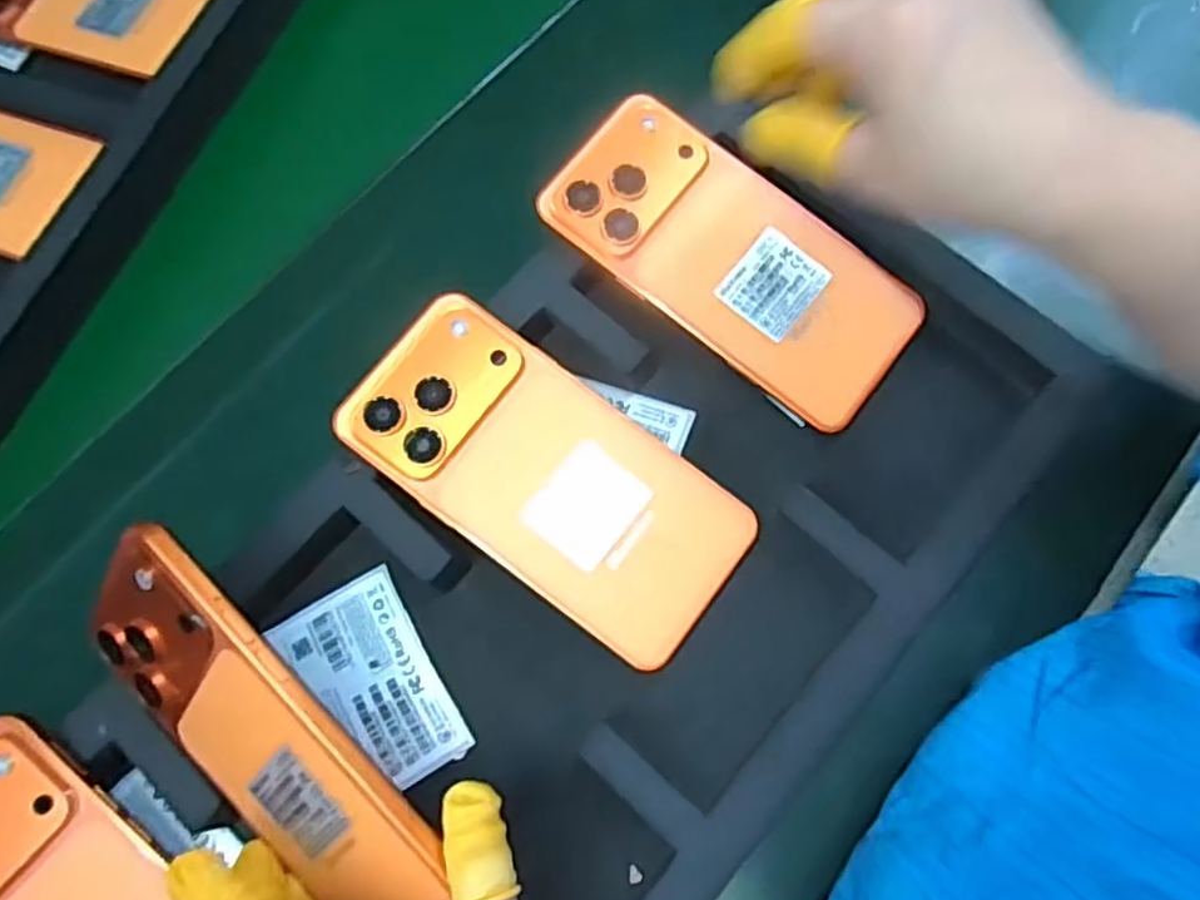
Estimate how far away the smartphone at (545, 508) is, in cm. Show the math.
Edge pixels: (384, 355), (714, 602)
Physical size parallel to the image plane ≈ 16.5 cm
Apparent size = √((714 − 384)² + (602 − 355)²) = 412 px
Focal length ≈ 780 px
Distance = focal length × physical size / apparent size = 780 × 16.5 / 412 = 31.2 cm
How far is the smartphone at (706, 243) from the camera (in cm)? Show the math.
Edge pixels: (581, 146), (884, 378)
Physical size parallel to the image plane ≈ 16.5 cm
Apparent size = √((884 − 581)² + (378 − 146)²) = 382 px
Distance = focal length × physical size / apparent size = 780 × 16.5 / 382 = 33.7 cm
